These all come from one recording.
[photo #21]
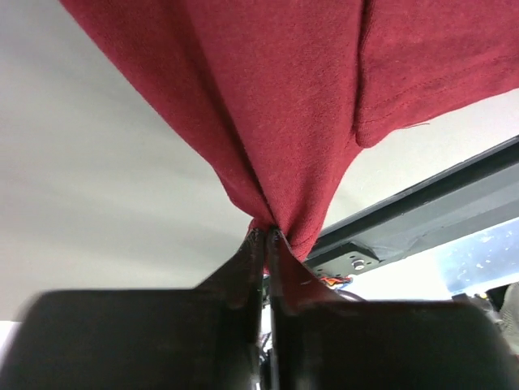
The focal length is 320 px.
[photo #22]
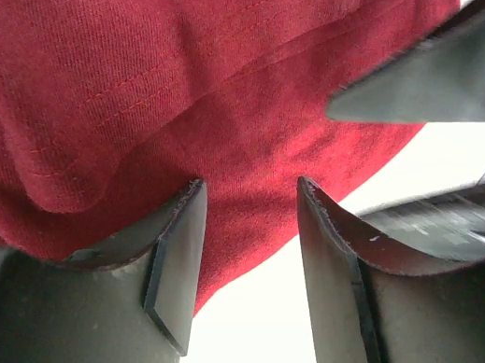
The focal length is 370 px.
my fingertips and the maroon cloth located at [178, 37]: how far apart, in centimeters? 6.8
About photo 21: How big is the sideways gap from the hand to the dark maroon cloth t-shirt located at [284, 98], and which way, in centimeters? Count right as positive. 0.7
